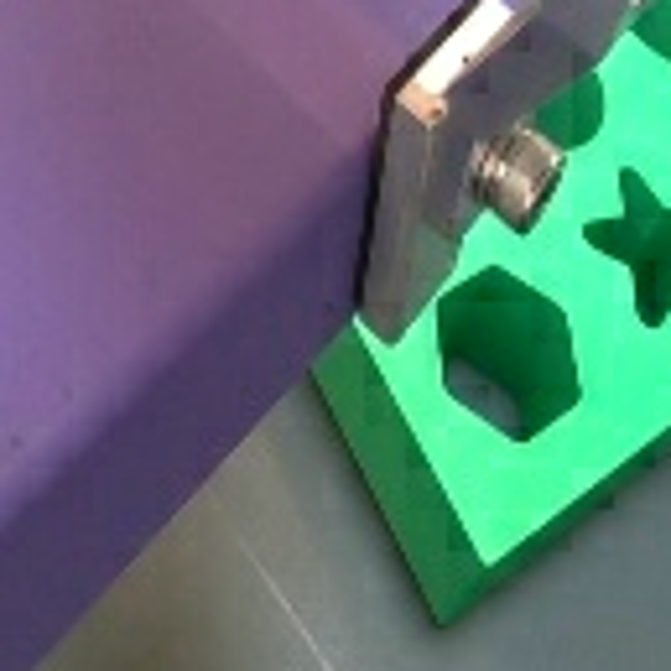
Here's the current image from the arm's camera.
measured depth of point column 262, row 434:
318 mm
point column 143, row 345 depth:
100 mm
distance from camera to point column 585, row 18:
107 mm
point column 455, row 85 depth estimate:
112 mm
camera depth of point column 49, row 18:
123 mm
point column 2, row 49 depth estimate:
118 mm
